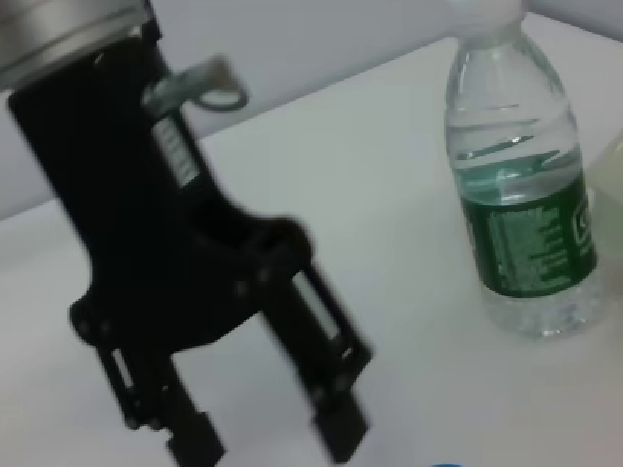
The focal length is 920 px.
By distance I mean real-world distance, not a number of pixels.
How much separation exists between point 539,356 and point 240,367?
0.541ft

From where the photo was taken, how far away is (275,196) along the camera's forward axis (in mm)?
691

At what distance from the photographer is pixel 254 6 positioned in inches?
31.73

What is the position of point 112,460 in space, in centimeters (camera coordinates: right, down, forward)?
(-10.3, 11.8, 48.4)

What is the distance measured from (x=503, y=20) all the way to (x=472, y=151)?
0.061 meters

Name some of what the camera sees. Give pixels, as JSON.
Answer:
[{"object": "clear bottle", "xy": [516, 176]}]

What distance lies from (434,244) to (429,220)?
0.030m

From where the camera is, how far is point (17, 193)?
0.802 metres

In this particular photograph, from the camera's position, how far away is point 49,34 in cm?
29.2

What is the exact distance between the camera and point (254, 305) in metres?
0.319

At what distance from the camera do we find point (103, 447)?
1.624 feet

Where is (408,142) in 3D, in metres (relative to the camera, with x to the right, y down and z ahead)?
(0.074, -0.069, 0.704)

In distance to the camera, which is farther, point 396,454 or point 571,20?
point 571,20

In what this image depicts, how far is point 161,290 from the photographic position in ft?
1.065

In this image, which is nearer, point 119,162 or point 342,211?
point 119,162

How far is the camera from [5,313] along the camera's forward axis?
2.151 ft

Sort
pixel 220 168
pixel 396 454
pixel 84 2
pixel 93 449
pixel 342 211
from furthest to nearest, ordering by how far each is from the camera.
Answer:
1. pixel 220 168
2. pixel 342 211
3. pixel 93 449
4. pixel 396 454
5. pixel 84 2

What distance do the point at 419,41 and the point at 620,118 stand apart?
278mm
